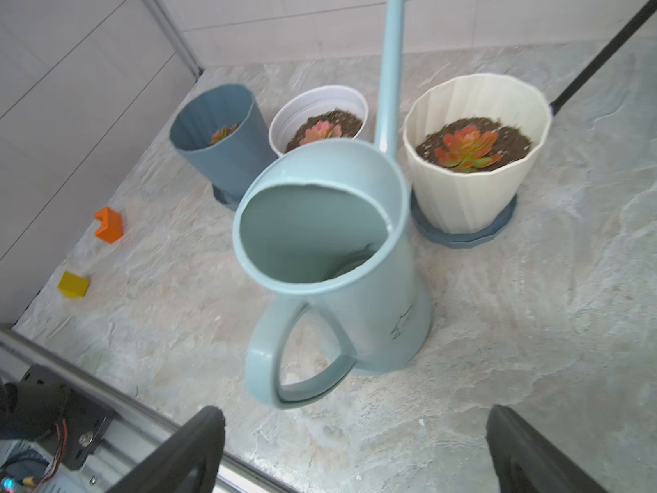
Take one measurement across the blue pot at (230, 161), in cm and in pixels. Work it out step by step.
True span: about 12.3 cm
Opposite edges: (197, 169), (256, 104)
Span in the image = sqrt((256 - 197)^2 + (169 - 104)^2) = 88 px
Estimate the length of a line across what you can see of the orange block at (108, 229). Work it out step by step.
True span: about 6.9 cm
Opposite edges: (108, 207), (109, 242)
Span in the image = sqrt((109 - 108)^2 + (242 - 207)^2) = 35 px
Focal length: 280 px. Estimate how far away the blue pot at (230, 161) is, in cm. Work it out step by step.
Distance = focal length * true span / span in the image = 280 * 12.3 / 88 = 39.1 cm
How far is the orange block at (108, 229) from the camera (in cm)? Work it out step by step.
Distance = focal length * true span / span in the image = 280 * 6.9 / 35 = 55.2 cm
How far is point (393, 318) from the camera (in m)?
0.210
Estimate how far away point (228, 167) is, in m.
0.409
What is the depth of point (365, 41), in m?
0.592
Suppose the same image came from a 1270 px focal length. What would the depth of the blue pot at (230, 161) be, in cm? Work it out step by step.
Distance = focal length * true span / span in the image = 1270 * 12.3 / 88 = 177.5 cm
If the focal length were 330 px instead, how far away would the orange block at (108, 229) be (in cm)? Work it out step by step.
Distance = focal length * true span / span in the image = 330 * 6.9 / 35 = 65.1 cm
